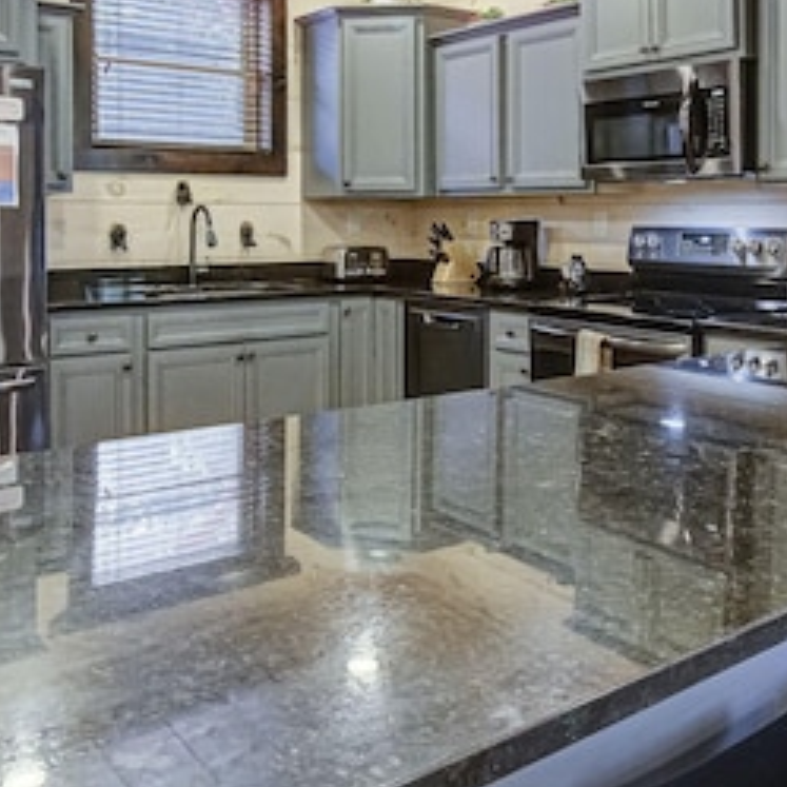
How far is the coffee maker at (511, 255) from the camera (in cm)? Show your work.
Edges: (511, 219), (511, 290)
Physical size ≈ 32.3 cm
Size in the image = 290 − 219 = 71 px
Focal length ≈ 1080 px
Distance from the camera = focal length × physical size / size in the image = 1080 × 32.3 / 71 = 491.3 cm
